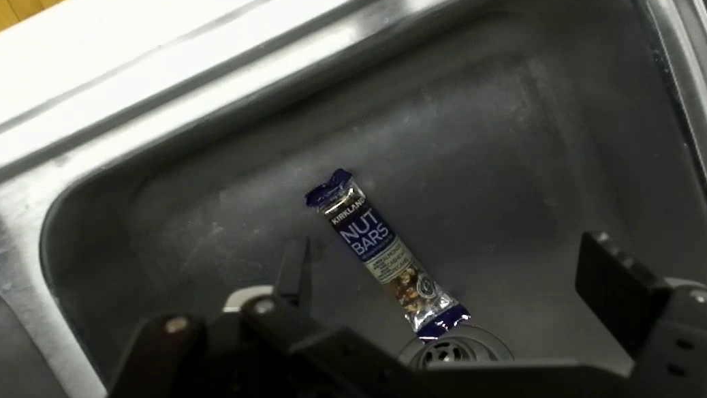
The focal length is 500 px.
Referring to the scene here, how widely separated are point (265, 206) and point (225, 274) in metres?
0.066

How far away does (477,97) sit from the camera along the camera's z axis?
15.25 inches

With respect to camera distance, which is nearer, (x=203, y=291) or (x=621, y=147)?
(x=621, y=147)

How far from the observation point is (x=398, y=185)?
39.8cm

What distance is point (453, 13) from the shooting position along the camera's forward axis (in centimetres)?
28.0

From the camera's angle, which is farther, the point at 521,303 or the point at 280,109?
the point at 521,303

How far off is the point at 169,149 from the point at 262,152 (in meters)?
0.108

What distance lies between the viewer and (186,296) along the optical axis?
40.3 centimetres

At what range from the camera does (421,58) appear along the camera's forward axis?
1.226ft

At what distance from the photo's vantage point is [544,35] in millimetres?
358

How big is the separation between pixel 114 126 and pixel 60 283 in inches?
3.93

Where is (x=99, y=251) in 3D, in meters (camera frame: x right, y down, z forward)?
(-0.167, 0.034, 0.326)

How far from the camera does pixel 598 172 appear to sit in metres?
0.382

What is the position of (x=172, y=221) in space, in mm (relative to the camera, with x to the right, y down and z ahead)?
(-143, 18, 391)

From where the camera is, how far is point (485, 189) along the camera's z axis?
401 mm

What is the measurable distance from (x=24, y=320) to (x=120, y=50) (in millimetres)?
160

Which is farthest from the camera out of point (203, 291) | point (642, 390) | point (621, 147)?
point (203, 291)

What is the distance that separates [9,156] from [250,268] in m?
0.194

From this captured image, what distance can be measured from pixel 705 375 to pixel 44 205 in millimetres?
293

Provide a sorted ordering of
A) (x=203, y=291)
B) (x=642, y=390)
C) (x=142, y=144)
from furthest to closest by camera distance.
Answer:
(x=203, y=291)
(x=142, y=144)
(x=642, y=390)

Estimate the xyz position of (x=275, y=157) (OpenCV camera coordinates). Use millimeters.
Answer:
(-61, -33, 389)

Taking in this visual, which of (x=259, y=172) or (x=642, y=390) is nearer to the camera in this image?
(x=642, y=390)

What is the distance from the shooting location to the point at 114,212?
338mm
